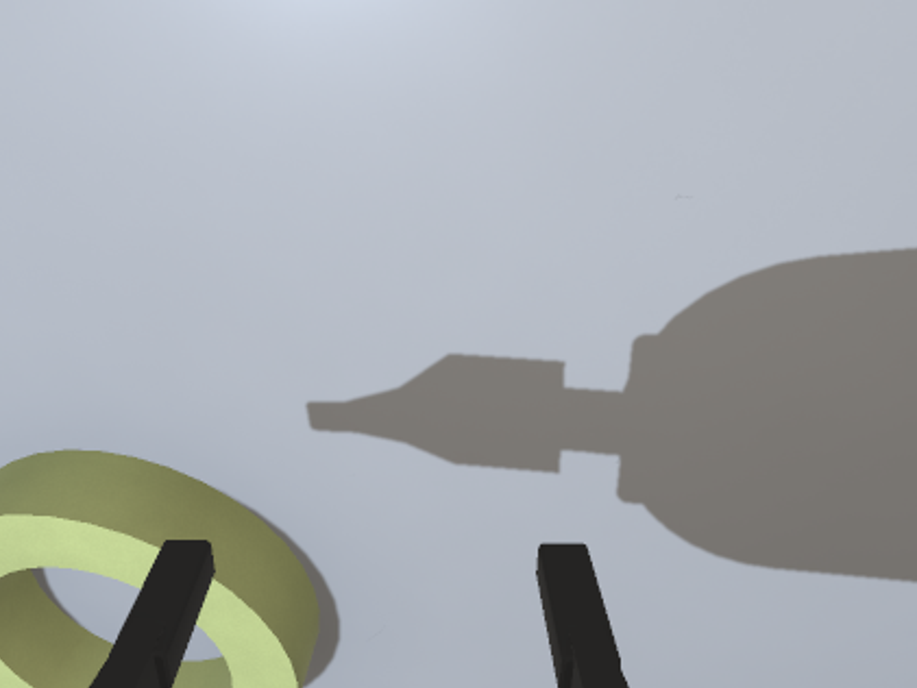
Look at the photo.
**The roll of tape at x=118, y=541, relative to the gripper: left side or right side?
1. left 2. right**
1

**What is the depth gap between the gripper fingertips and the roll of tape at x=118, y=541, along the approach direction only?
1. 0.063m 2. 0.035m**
2

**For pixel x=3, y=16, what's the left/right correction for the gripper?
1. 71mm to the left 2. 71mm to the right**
1

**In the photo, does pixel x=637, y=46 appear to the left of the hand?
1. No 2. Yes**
1

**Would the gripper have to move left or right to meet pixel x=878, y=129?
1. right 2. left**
1

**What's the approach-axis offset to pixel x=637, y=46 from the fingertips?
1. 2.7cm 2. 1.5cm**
1

